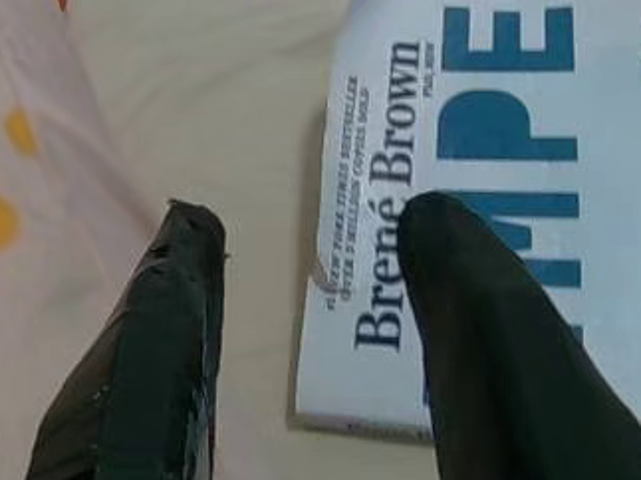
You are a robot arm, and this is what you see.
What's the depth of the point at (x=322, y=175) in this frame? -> 0.257 m
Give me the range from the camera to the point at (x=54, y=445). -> 0.070 m
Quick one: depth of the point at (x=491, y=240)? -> 0.094 m
